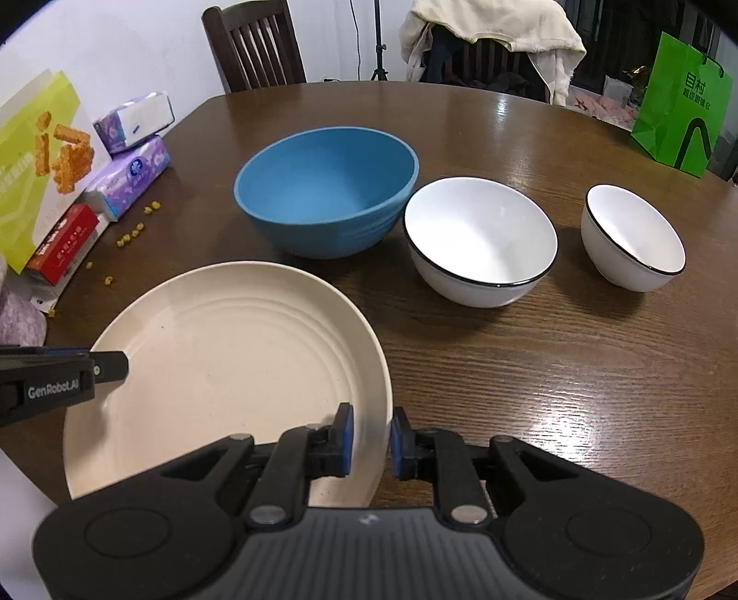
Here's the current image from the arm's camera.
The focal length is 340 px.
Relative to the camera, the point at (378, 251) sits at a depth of 29 cm.
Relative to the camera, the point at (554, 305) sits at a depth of 25 cm.
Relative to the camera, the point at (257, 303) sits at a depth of 20 cm.
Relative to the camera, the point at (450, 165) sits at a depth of 36 cm.
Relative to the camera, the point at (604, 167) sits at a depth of 38 cm.
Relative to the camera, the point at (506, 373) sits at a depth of 23 cm.
